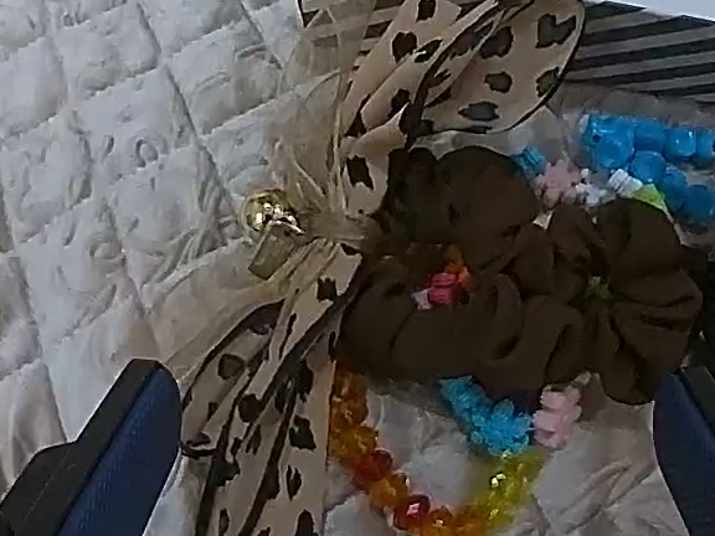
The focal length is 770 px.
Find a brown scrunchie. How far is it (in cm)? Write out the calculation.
Pixel: (600, 294)
Opposite edges: (382, 246), (687, 344)
Size in pixels = √((687 - 382)² + (344 - 246)²) = 320 px
Physical size ≈ 6.8 cm
Distance = focal length × physical size / size in pixels = 770 × 6.8 / 320 = 16.4 cm
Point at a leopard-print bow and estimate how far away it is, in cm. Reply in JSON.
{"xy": [476, 70], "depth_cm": 15.9}
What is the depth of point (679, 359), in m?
0.150
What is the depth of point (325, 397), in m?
0.156
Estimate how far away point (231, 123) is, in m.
0.210
